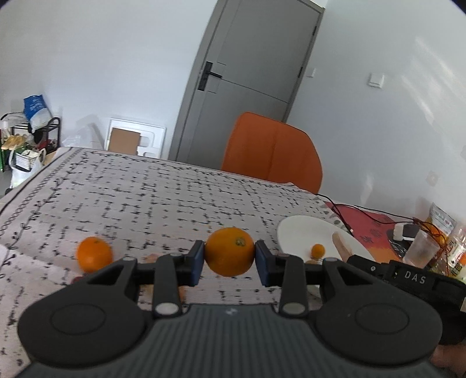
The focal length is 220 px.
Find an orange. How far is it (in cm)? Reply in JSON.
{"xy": [229, 251], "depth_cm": 12.5}
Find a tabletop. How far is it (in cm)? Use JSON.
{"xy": [151, 197], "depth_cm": 35.1}
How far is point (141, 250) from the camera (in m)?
0.243
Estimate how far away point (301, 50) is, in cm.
149.8
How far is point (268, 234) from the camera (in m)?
0.367
